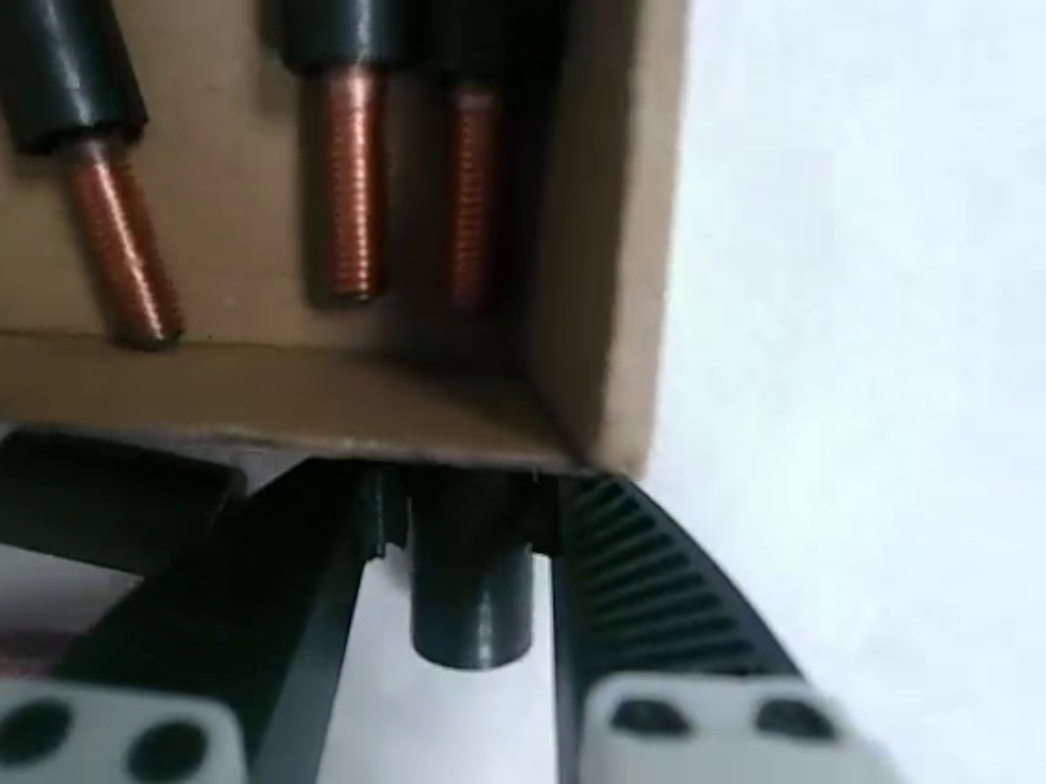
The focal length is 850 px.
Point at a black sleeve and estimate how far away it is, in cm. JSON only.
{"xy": [471, 603], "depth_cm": 11.8}
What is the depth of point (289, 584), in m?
0.095
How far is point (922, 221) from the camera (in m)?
0.116
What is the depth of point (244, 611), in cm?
9.0
